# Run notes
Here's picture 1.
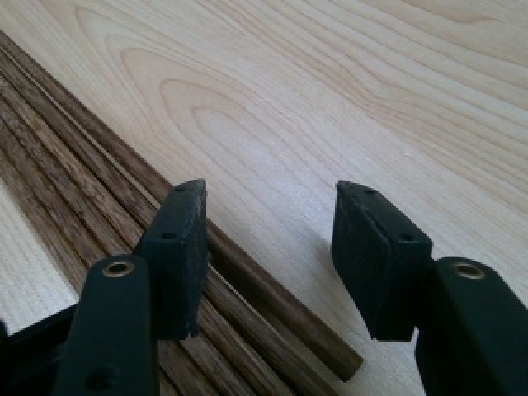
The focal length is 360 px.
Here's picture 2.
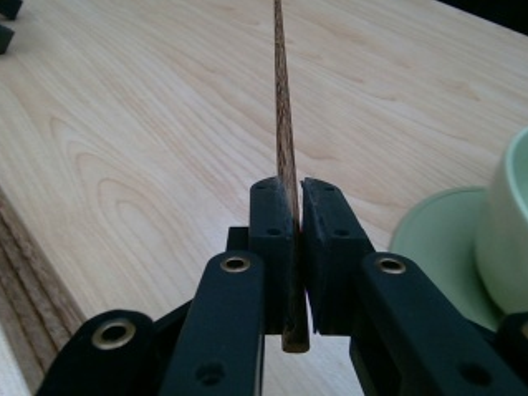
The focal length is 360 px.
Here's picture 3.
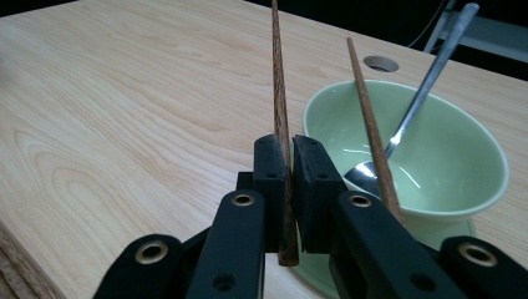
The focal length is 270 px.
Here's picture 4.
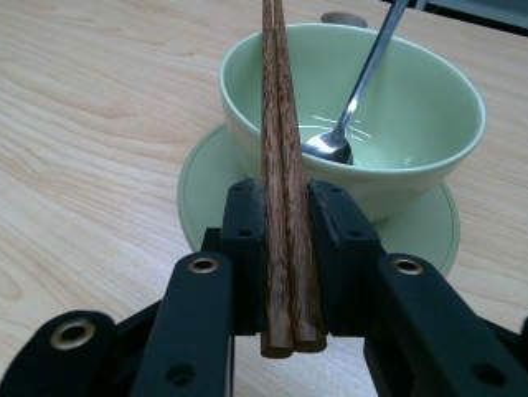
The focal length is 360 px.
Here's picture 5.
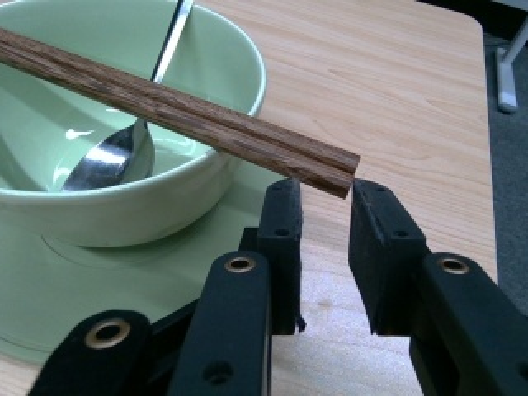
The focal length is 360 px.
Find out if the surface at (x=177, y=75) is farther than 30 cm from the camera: no
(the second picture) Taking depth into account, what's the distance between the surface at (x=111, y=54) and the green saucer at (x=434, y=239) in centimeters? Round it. roughly 29 cm
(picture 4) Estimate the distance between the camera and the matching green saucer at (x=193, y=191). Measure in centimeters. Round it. Its depth is about 20 cm.
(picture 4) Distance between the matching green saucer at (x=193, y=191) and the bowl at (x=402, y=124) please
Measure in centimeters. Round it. That's roughly 13 cm.
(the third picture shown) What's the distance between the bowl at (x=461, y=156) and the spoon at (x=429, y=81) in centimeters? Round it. Somewhere around 6 cm.
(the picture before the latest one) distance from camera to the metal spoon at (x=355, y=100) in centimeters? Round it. Close to 20 cm.
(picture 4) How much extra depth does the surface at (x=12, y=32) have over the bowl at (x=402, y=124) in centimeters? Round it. About 11 cm.
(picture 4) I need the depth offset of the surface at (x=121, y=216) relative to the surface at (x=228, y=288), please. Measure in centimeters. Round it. by 13 cm
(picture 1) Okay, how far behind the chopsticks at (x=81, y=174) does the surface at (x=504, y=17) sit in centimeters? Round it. Something like 4 cm.
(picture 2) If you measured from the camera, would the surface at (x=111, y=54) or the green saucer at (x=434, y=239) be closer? The green saucer at (x=434, y=239) is in front.
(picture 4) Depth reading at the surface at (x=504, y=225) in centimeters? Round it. The surface at (x=504, y=225) sits about 21 cm away.
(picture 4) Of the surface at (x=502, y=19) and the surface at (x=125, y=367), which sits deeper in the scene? I think the surface at (x=502, y=19).
